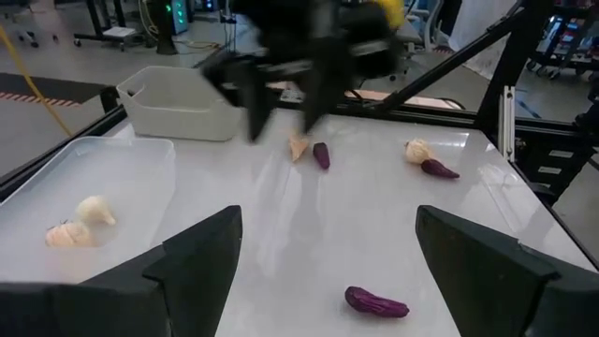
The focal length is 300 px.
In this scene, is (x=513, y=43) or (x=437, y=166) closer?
(x=437, y=166)

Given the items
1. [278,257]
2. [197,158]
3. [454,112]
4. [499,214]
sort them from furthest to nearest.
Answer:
[454,112] > [197,158] > [499,214] > [278,257]

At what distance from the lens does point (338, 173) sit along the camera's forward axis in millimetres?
481

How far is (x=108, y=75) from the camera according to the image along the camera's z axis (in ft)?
9.578

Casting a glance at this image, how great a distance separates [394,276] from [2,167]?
7.700 ft

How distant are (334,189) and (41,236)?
14.17 inches

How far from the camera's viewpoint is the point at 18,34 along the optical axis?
370.2 centimetres

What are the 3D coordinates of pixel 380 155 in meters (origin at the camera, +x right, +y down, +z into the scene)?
(0.139, -0.027, 0.537)

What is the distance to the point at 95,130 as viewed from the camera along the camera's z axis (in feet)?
1.683

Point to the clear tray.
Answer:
(140,154)

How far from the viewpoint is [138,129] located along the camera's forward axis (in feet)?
1.719

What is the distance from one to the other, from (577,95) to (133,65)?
4.839m

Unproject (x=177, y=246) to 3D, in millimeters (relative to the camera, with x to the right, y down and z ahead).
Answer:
(-30, 18, 73)

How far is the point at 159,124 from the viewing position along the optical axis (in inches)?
20.31

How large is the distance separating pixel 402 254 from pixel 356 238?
57mm

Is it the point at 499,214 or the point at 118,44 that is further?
the point at 118,44

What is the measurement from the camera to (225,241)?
0.288 ft

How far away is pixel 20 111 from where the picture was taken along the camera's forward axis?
230.3 centimetres
